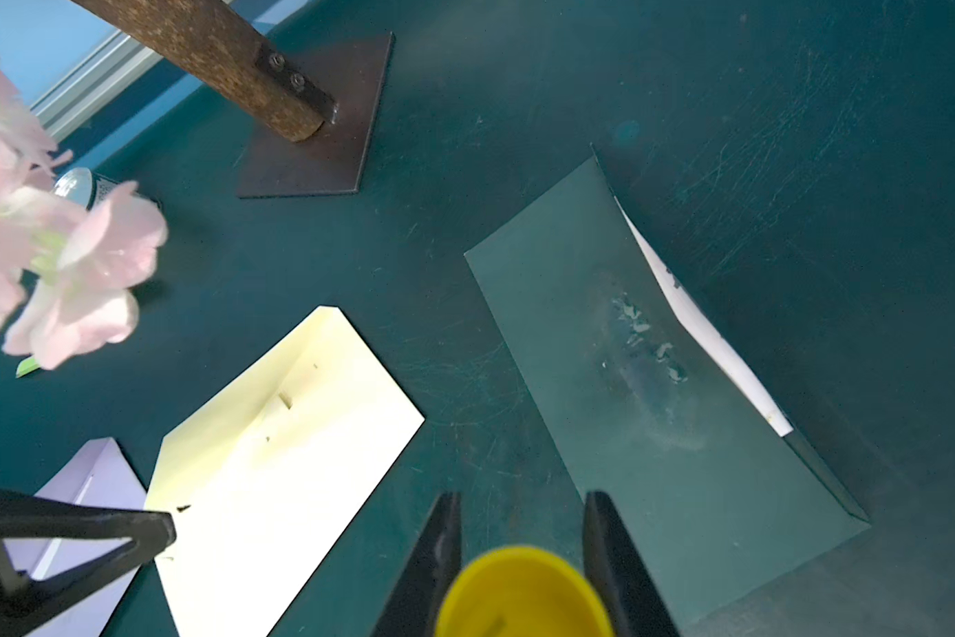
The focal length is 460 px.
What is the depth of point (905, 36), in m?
0.260
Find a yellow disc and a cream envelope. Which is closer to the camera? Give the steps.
Yellow disc: pixel (528, 589), depth ≈ 7.1 cm
Cream envelope: pixel (271, 466), depth ≈ 33.3 cm
Depths: 7.1 < 33.3
Answer: yellow disc
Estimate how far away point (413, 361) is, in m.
0.317
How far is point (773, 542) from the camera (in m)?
0.216
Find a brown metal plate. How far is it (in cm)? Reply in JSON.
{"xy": [312, 168], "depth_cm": 41.0}
